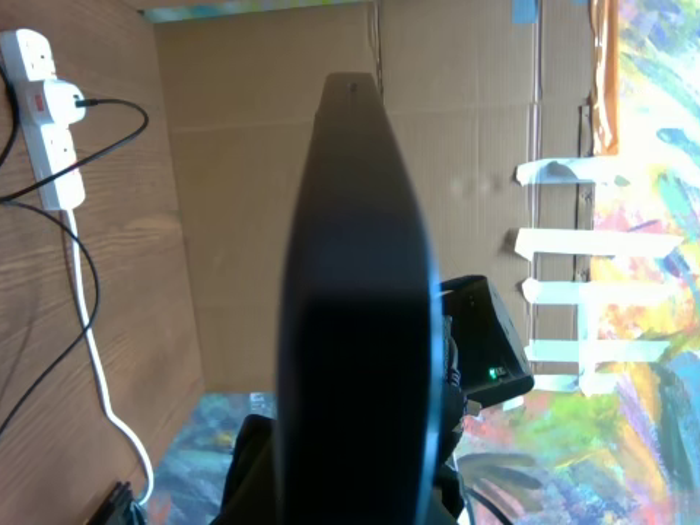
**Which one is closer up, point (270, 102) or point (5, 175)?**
point (5, 175)

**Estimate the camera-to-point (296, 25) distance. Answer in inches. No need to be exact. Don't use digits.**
thirty-six inches

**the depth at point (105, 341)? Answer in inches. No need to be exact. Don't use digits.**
twenty-seven inches

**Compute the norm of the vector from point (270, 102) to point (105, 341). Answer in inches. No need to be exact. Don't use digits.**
twenty-two inches

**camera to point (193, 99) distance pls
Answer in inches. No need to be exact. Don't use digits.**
thirty-seven inches

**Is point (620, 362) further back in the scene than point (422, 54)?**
yes

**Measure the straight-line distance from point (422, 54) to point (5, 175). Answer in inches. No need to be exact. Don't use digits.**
thirty inches

